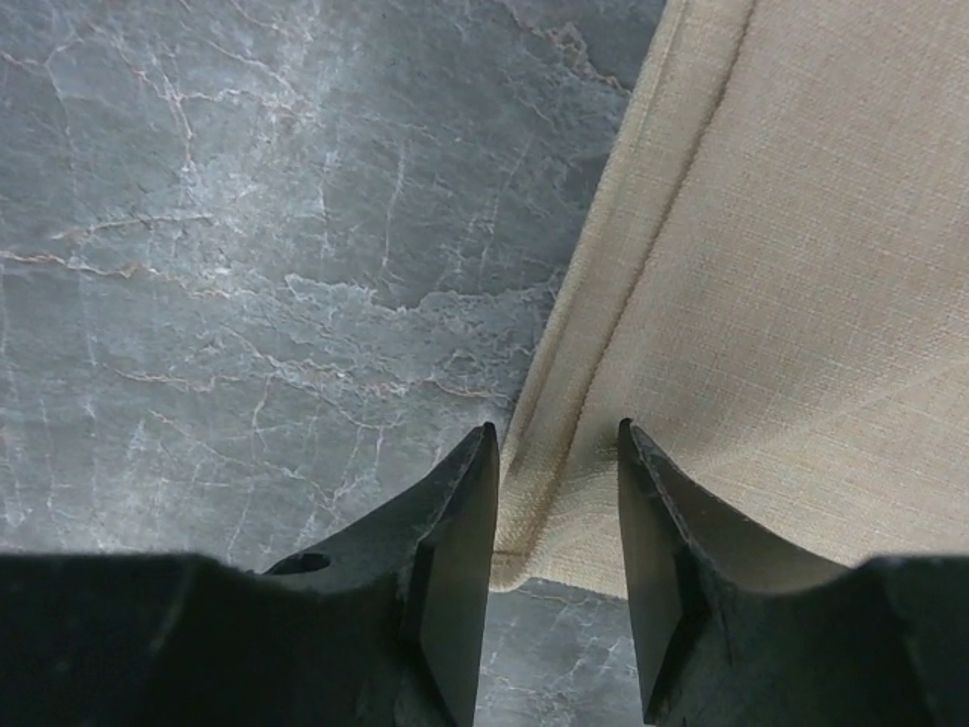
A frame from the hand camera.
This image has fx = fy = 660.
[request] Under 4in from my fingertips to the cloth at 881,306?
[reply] yes
